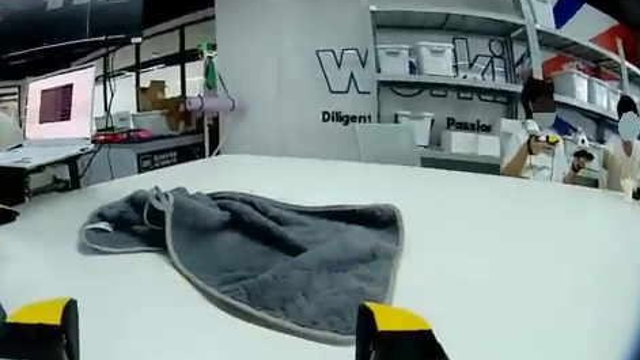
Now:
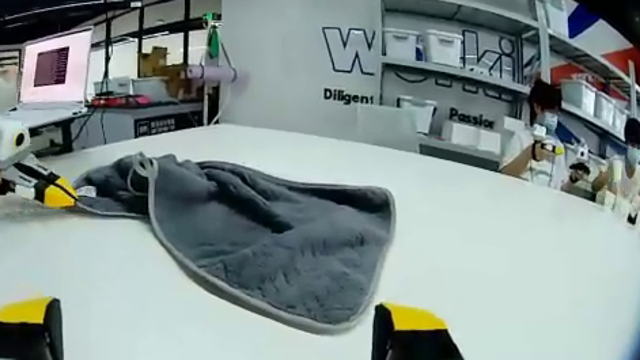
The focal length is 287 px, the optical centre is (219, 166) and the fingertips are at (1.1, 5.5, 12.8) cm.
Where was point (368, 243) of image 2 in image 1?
[380, 258]
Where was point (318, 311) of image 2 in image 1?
[340, 325]
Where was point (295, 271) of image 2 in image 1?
[313, 289]
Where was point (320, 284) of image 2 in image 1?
[338, 300]
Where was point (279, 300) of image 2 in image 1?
[302, 319]
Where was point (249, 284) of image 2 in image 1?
[272, 306]
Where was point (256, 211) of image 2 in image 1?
[270, 236]
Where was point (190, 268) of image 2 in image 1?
[213, 294]
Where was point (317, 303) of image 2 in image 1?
[338, 318]
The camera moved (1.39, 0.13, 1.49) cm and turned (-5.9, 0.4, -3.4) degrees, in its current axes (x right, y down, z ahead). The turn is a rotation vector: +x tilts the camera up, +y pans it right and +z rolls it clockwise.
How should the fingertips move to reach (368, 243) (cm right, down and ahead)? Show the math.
Match in image 1: (380, 258)
Lens distortion: too large to triangulate
Depth by eye ≈ 31.9 cm
Right of the camera ≈ 18.9 cm
Down from the camera ≈ 9.8 cm
From the fingertips = (right, down, depth) − fingertips = (18.9, 9.8, 31.9) − (1.1, 5.5, 12.8) = (17.8, 4.3, 19.1) cm
Between the fingers? no
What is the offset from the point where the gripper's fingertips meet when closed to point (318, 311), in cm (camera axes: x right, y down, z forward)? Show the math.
Match in image 1: (340, 325)
Lens distortion: too large to triangulate
Depth by eye ≈ 21.8 cm
Right of the camera ≈ 8.7 cm
Down from the camera ≈ 12.7 cm
From the fingertips = (right, down, depth) − fingertips = (8.7, 12.7, 21.8) − (1.1, 5.5, 12.8) = (7.6, 7.2, 9.0) cm
Between the fingers? no
